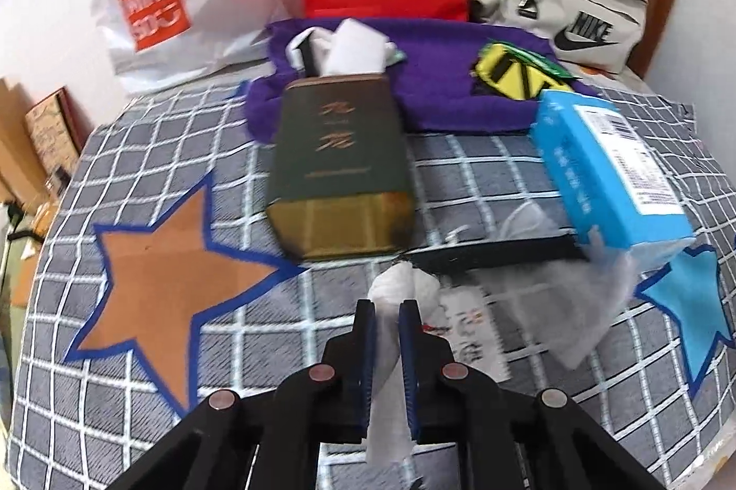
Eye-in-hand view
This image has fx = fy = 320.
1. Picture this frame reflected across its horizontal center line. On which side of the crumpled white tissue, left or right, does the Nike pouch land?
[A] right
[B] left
A
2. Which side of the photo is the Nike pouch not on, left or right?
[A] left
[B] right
A
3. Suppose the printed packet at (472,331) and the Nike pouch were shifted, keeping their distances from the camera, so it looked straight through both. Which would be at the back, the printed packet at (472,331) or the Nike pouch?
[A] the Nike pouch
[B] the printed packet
A
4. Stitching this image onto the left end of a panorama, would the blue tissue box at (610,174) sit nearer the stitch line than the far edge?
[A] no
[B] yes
B
